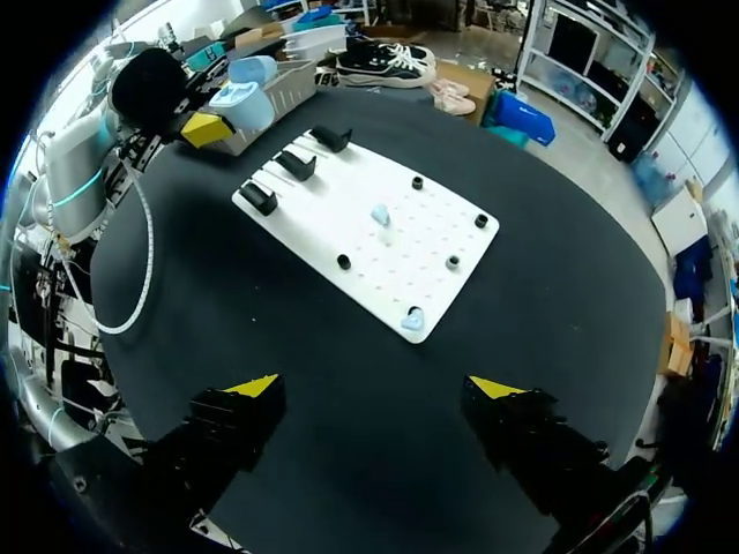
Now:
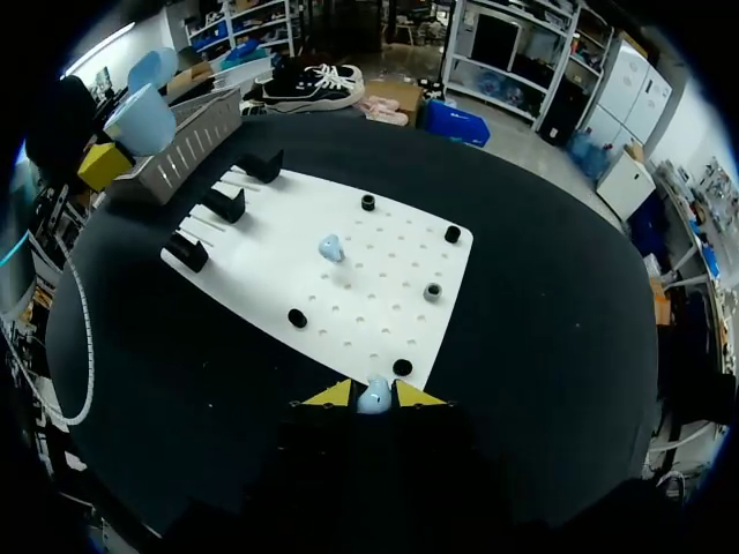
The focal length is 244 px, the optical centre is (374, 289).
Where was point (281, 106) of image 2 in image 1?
[353, 77]
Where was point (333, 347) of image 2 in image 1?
[366, 289]
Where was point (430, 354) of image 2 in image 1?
[440, 309]
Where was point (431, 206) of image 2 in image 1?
[470, 194]
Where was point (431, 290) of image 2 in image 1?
[452, 260]
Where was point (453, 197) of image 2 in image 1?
[491, 190]
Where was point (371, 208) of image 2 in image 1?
[419, 187]
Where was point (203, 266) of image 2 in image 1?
[272, 211]
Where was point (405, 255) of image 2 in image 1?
[439, 230]
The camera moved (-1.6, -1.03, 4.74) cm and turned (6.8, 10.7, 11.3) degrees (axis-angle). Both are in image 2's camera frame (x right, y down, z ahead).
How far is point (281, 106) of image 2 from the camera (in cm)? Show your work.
Match in image 1: (353, 77)
Lens distortion: too large to triangulate
Estimated depth ~ 50.6 cm
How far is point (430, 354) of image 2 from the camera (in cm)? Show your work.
Match in image 1: (440, 309)
Lens distortion: small
Without the rotation = (440, 309) rotated by (-6.8, -10.7, -11.3) degrees = (399, 329)
Disparity in x = 399 - 430 = -31 px
Pixels from centre = 399 - 374 = 25 px
Depth = (focal length * move right - pixels from centre * move ahead) / disparity = (244 * (-1.6) - 25 * 4.74) / (-31) = (-390.4 - 118.5) / (-31) = -508.9 / (-31) = 16.4 cm
